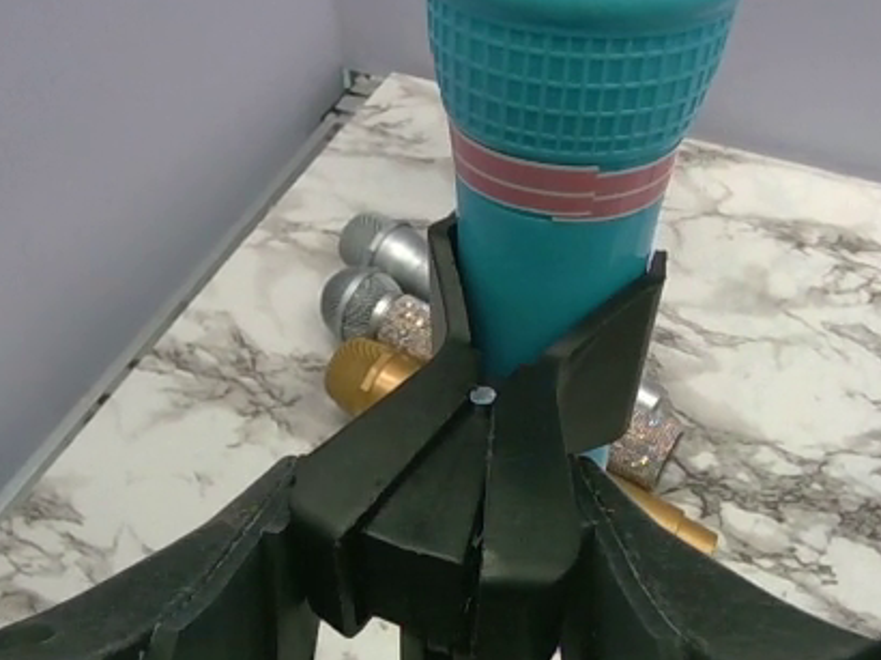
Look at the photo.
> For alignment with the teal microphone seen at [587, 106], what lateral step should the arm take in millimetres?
21 mm right
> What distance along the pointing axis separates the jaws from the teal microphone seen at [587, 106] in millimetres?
Roughly 13 mm
